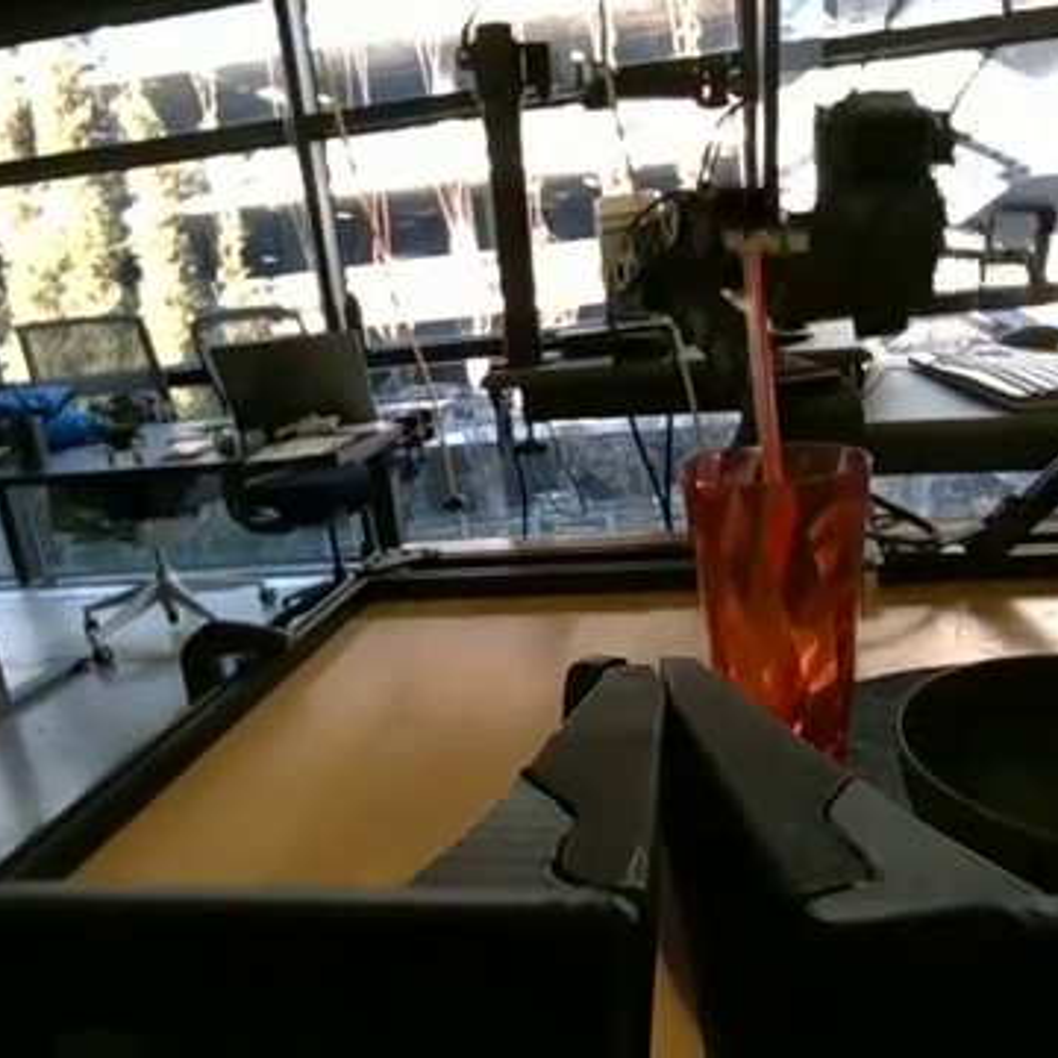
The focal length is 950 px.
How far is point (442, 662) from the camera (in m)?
0.686
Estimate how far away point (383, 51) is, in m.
3.183
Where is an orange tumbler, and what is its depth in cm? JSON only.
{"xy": [780, 527], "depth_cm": 43.8}
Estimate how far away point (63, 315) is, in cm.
343.5
